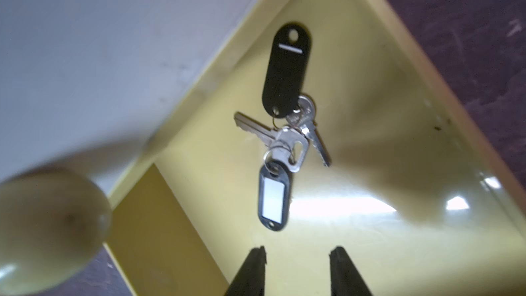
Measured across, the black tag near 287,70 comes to 2.3 cm.
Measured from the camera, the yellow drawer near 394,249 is 12.9 cm away.
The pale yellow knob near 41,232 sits 5.3 cm from the camera.
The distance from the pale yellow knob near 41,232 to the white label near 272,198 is 11.0 cm.
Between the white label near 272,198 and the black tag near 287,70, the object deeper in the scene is the white label.
